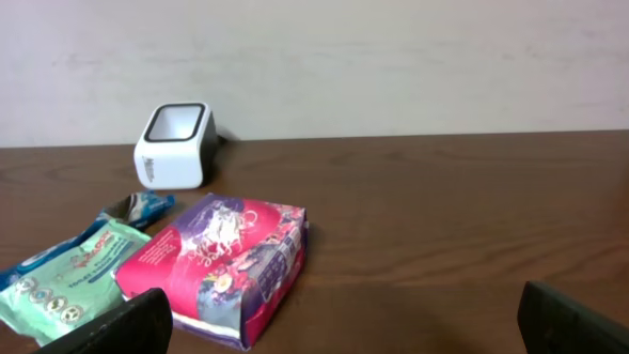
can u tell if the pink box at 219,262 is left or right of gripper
Left.
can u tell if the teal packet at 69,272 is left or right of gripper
Left.
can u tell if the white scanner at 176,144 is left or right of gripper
Left.
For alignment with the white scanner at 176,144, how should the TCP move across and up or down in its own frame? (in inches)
8.3in to the left and 2.3in down.
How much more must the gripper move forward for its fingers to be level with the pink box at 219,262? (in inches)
6.0in.
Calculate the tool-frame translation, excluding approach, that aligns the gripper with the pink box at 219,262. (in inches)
3.7in to the left and 3.7in down.
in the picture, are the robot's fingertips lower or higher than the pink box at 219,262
Lower.
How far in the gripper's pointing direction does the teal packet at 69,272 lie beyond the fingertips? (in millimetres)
161mm.
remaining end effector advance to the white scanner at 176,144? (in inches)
14.0in.
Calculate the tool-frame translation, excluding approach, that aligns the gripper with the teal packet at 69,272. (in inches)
9.0in to the left and 4.4in down.
